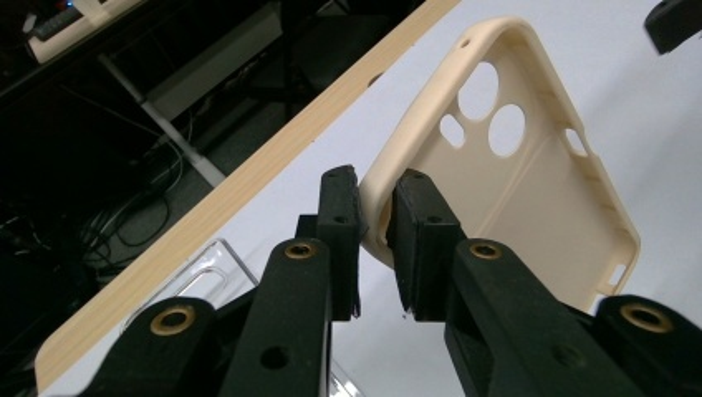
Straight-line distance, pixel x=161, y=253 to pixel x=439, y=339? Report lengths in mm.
357 mm
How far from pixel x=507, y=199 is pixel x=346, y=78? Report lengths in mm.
458 mm
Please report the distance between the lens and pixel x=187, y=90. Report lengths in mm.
1531 mm
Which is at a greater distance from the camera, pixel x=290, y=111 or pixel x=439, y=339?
pixel x=290, y=111
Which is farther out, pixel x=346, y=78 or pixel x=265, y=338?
pixel x=346, y=78
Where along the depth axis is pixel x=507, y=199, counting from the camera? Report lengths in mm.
133 mm
